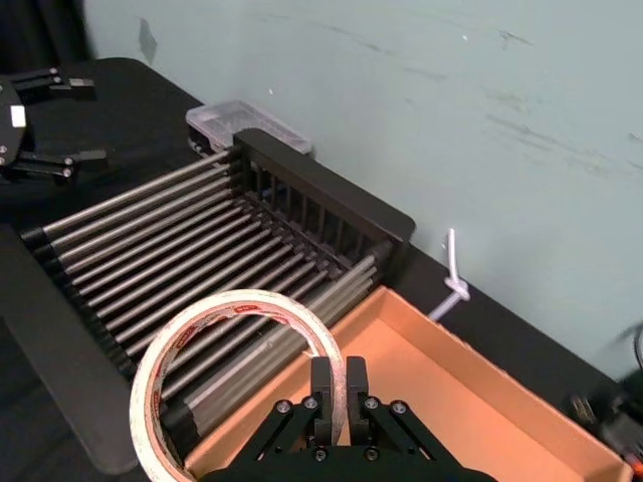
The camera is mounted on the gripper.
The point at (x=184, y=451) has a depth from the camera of 8.8 inches.
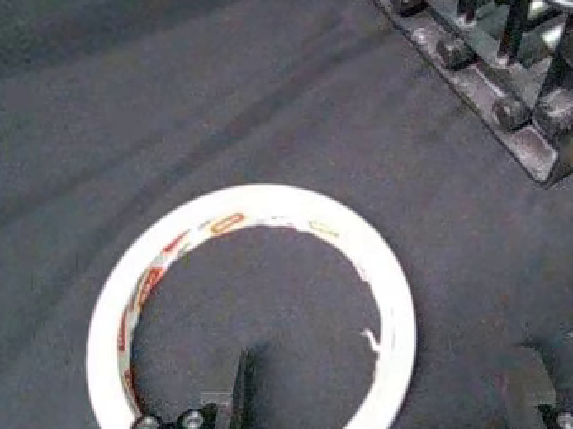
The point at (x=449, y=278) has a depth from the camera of 7.7 inches.
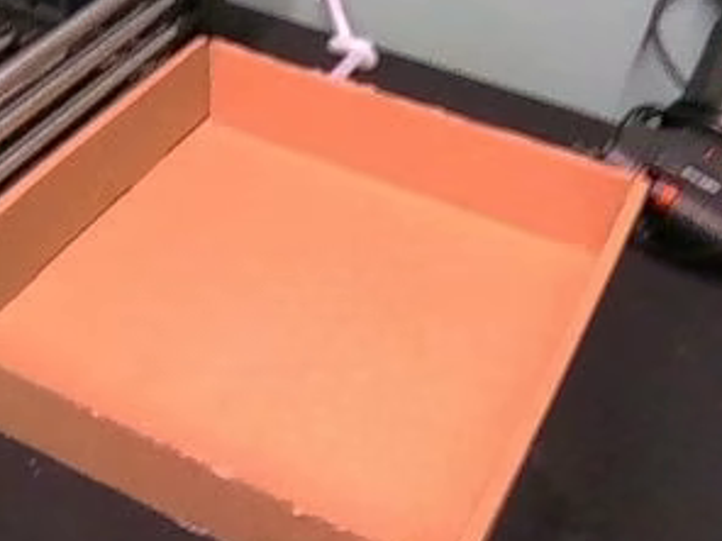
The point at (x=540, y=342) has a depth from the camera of 14.2 inches.
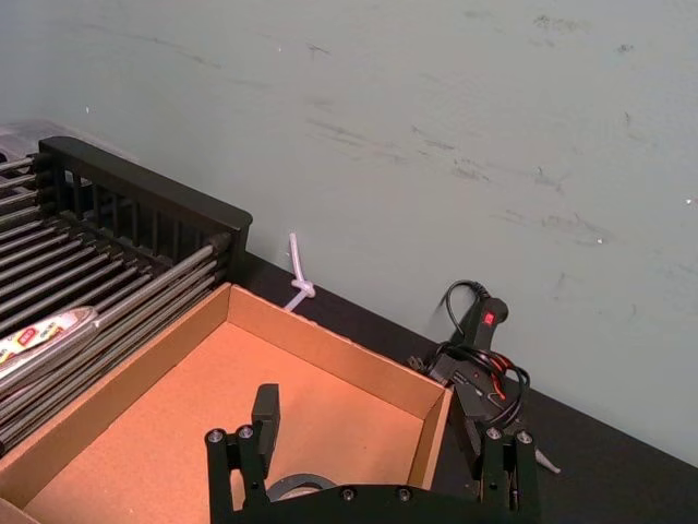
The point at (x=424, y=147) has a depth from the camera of 14.3 inches.
